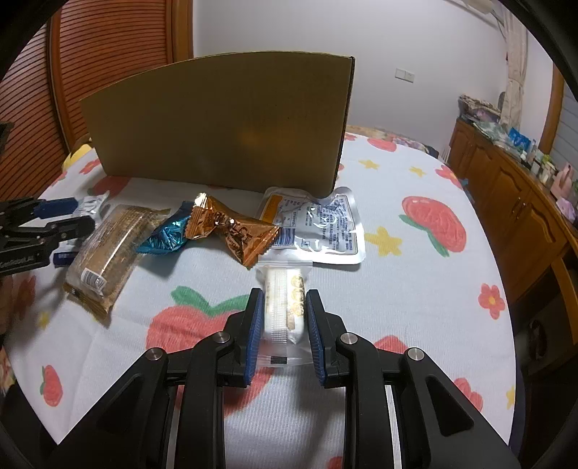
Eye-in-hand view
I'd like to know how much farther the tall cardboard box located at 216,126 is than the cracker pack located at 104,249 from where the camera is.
approximately 3.1 cm
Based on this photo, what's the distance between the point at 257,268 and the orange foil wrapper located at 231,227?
approximately 3.2 cm
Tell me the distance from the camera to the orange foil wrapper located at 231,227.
approximately 14.4 cm
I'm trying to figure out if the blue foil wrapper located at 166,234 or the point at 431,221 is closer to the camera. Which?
the blue foil wrapper located at 166,234
